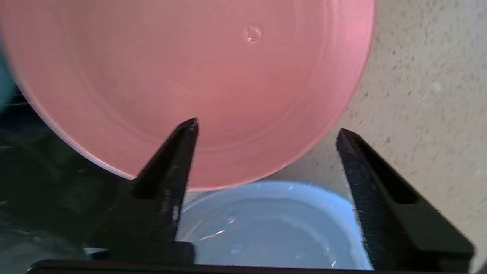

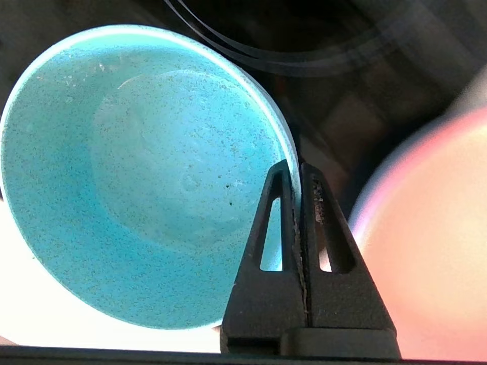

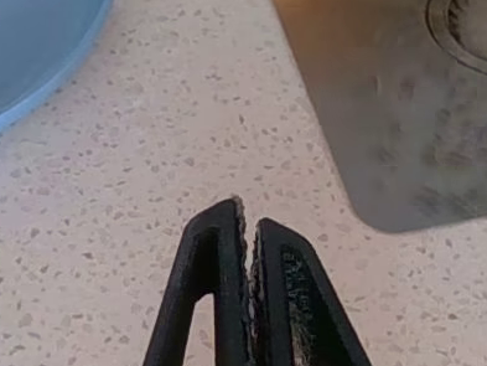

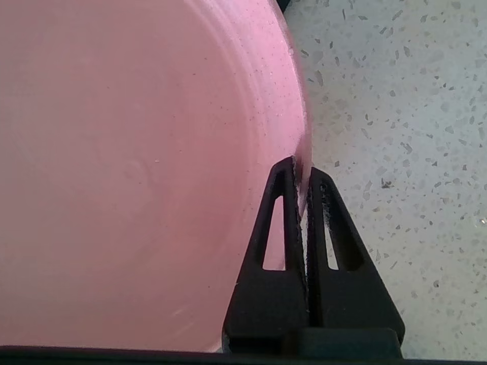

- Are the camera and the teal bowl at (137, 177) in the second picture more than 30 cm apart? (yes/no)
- no
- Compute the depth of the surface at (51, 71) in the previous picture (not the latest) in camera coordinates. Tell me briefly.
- Roughly 32.3 cm.
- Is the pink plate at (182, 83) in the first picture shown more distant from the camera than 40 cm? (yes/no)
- no
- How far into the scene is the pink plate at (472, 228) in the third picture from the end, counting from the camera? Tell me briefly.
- Maybe 22.6 cm.
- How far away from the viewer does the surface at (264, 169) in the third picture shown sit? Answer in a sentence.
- I'd estimate 33.4 cm.
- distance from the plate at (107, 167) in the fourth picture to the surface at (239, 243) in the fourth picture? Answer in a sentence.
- It comes to 7.0 cm.
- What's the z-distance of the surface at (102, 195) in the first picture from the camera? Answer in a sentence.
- I'd estimate 17.4 cm.
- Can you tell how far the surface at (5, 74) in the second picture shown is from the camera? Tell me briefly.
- About 20.7 cm.
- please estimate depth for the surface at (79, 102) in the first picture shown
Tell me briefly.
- 15.1 cm from the camera.
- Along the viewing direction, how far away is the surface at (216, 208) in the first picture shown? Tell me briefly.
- Estimated at 16.8 cm.
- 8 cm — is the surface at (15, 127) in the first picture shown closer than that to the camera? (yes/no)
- no
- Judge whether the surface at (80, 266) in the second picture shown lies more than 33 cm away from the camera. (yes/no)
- no
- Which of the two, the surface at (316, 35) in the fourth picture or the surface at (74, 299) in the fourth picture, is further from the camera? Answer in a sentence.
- I think the surface at (74, 299) in the fourth picture.
